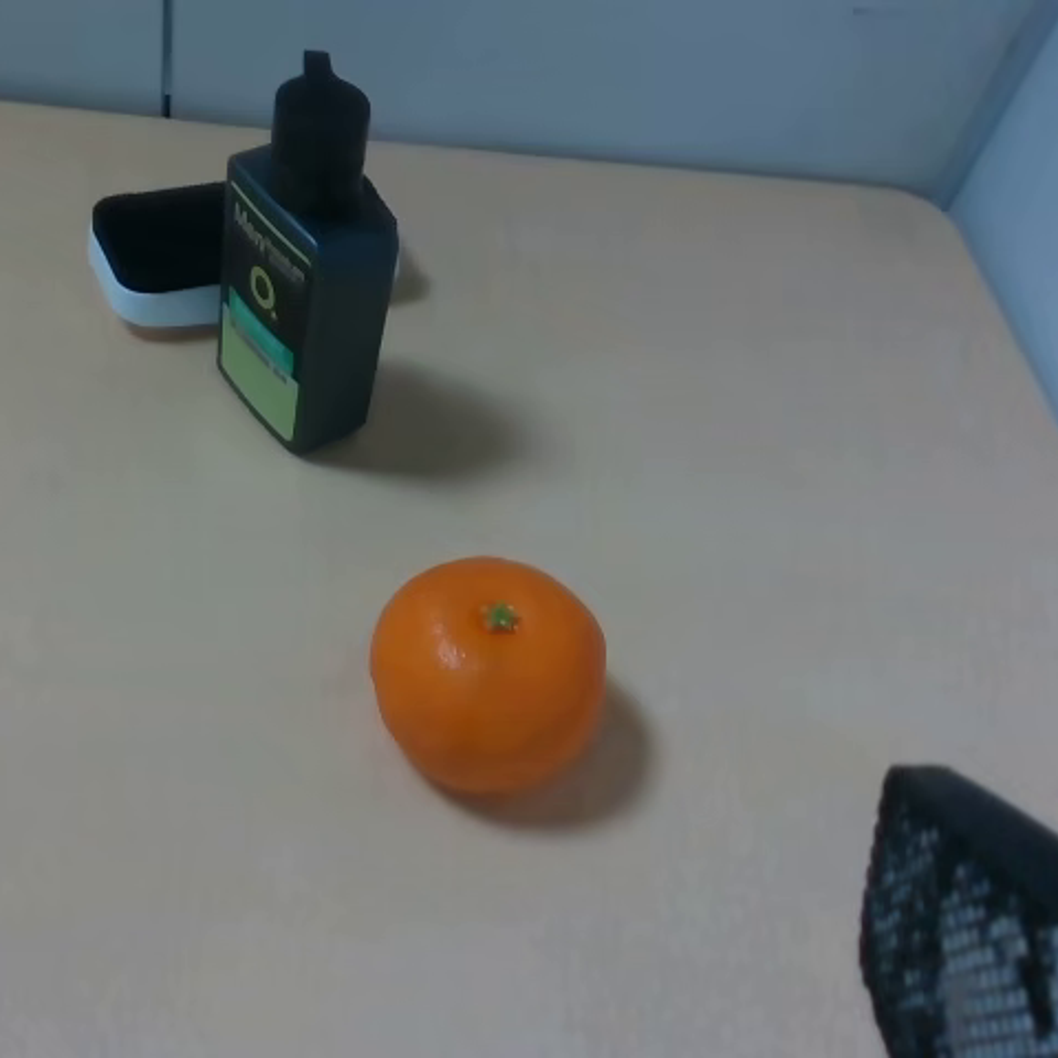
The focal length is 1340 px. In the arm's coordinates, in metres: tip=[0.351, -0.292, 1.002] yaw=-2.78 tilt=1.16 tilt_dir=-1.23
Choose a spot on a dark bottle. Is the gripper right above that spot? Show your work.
Dark bottle: pixel (311, 232)
Spot straight below the gripper: below the picture
Gap right in the picture ≈ -0.002 m
Gap up in the picture ≈ 0.323 m
Picture right, in the arm's axes = (cos(yaw), sin(yaw)) = (cos(-2.78), sin(-2.78)) = (-0.935, -0.354)
Picture up, in the arm's axes = (-sin(yaw), cos(yaw)) = (0.354, -0.935)
Move = gap right * picture right + gap up * picture up = -0.002 * (-0.935, -0.354) + 0.323 * (0.354, -0.935) = (0.116, -0.301) m
Target = tip + move = (0.351, -0.292) + (0.116, -0.301) = (0.467, -0.593) m
Length of the move = sqrt(0.116^2 + (-0.301)^2) = 0.323 m
Lined up (within 0.02 m)? 0.323 >= 0.02, so no
